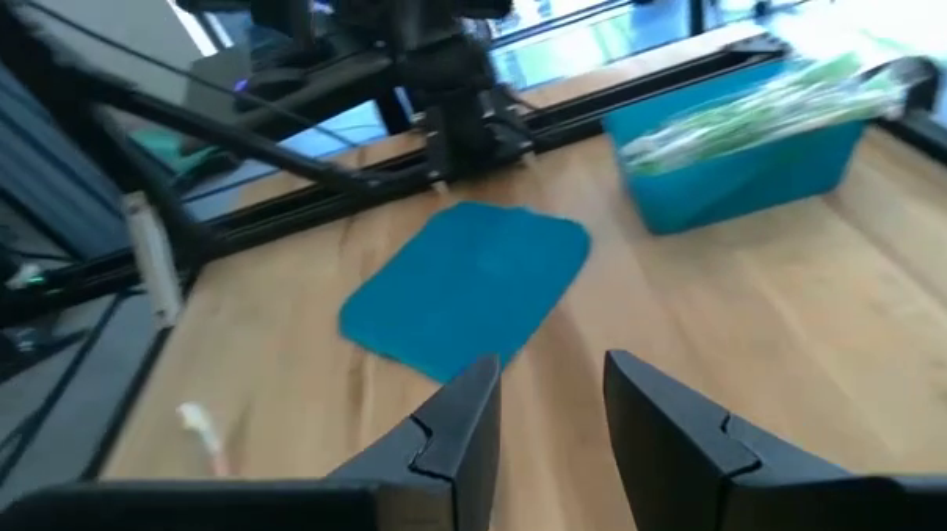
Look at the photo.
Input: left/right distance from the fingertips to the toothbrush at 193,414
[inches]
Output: left: 10.9 in
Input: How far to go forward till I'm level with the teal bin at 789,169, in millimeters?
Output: 311 mm
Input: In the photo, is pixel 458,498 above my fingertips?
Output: no
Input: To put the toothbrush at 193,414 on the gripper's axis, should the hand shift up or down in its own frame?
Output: down
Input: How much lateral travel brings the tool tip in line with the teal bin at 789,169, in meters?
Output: right: 0.208 m
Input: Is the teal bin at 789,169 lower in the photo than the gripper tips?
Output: no
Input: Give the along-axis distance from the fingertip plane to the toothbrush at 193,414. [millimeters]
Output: 259 mm
